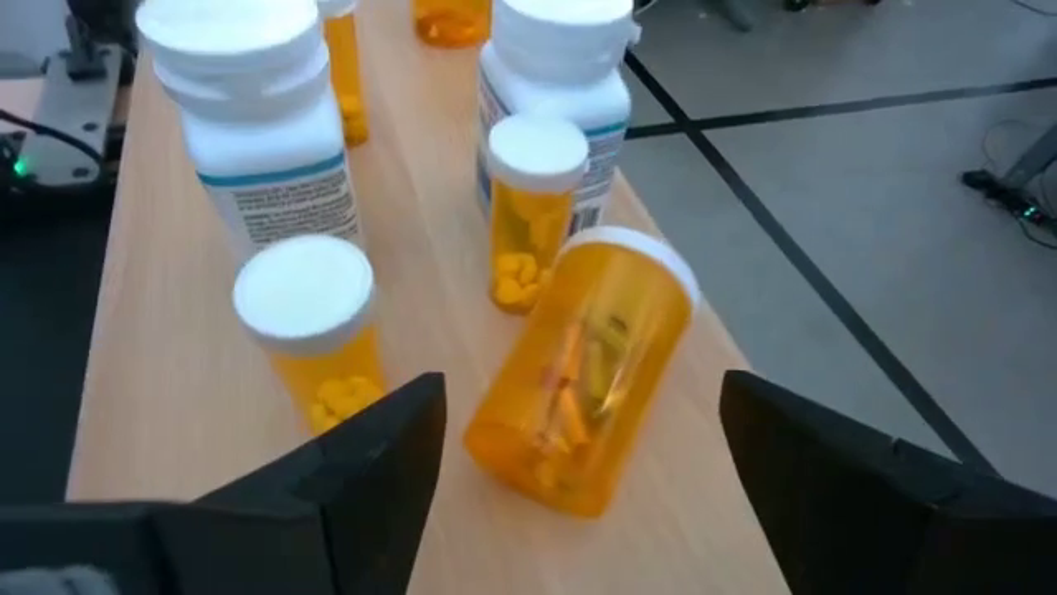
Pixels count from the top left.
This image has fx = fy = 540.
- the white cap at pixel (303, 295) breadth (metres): 0.026
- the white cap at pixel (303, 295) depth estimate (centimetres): 10.2
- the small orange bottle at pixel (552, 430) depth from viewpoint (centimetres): 12.0
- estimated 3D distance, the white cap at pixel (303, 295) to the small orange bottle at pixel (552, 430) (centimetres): 6.0
